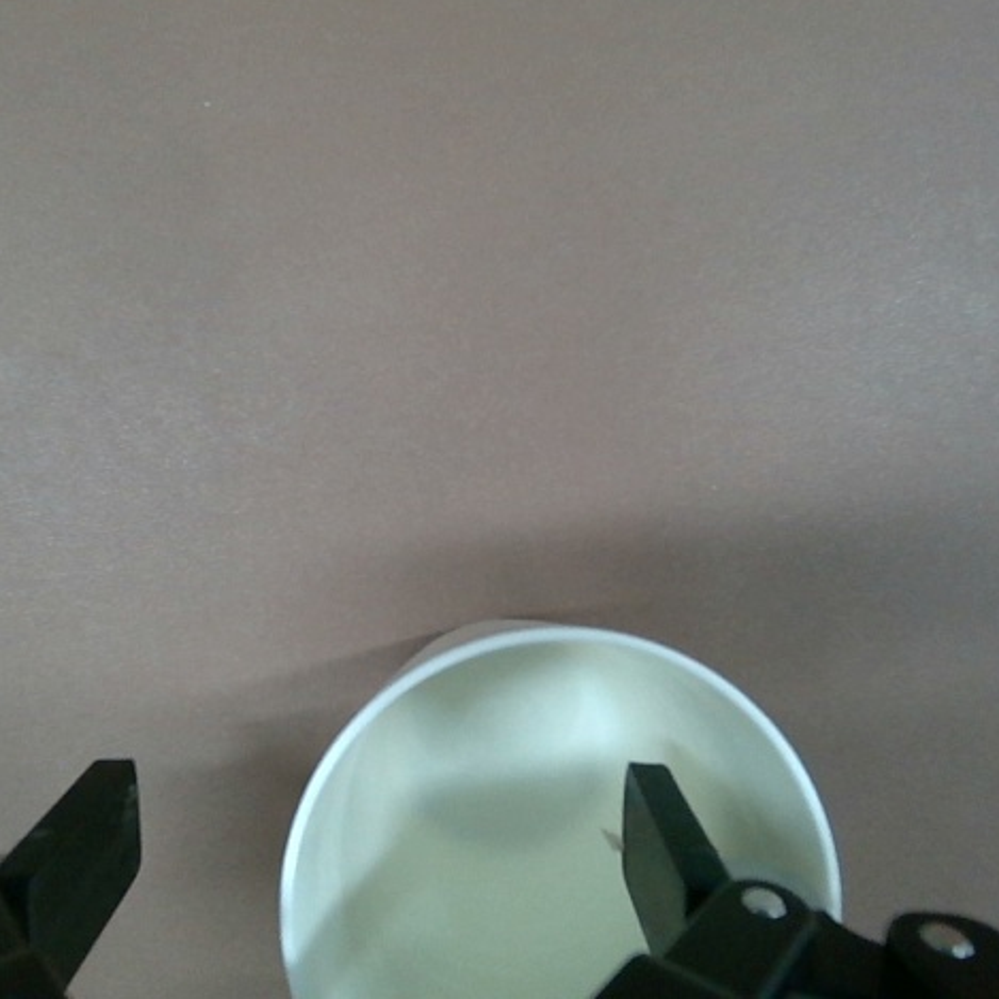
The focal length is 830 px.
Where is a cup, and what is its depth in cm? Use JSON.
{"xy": [452, 859], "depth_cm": 18.1}
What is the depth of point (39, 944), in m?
0.114
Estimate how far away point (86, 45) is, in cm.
20.1
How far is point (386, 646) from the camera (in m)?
0.196
